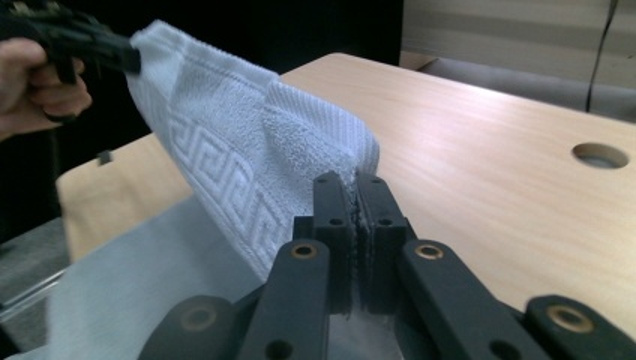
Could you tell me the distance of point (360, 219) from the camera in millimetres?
88

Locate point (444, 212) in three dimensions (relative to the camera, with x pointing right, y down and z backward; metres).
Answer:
(0.131, 0.034, -0.334)

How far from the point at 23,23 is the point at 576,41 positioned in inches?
61.62

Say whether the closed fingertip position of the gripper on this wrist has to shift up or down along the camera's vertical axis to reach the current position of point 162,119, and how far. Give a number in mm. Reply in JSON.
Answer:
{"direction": "up", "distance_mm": 52}

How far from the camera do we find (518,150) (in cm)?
38.9

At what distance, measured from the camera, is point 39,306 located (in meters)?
1.155

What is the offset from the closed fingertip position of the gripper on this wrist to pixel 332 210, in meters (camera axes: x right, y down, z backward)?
(-0.005, 0.002, 0.027)

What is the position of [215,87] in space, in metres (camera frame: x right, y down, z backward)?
(-0.067, -0.060, -0.213)

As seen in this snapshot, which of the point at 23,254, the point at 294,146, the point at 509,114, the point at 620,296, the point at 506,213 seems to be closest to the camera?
the point at 294,146

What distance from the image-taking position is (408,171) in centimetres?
39.1

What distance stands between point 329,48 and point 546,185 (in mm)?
1042

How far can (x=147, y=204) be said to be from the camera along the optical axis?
1.390 feet

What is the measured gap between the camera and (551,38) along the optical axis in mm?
1249

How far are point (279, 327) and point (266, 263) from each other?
0.349ft

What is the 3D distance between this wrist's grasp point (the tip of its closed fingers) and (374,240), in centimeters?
3.5

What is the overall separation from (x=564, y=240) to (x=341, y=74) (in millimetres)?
486

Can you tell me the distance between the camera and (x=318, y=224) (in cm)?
7.9

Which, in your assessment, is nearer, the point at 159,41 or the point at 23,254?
the point at 159,41

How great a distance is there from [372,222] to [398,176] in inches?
12.54

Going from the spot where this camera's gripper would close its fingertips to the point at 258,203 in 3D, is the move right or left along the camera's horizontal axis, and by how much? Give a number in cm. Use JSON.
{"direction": "left", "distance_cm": 3.8}

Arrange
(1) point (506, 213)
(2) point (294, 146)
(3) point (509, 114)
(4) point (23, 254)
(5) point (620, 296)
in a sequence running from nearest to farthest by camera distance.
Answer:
(2) point (294, 146) < (5) point (620, 296) < (1) point (506, 213) < (3) point (509, 114) < (4) point (23, 254)

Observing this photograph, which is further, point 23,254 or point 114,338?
point 23,254

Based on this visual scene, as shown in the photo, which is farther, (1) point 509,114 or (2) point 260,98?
(1) point 509,114

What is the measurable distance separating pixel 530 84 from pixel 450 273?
199.8 cm

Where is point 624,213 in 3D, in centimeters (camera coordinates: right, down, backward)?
(28.2, 3.1, -29.7)

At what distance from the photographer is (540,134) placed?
0.406m

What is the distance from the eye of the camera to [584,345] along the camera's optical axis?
0.048 metres
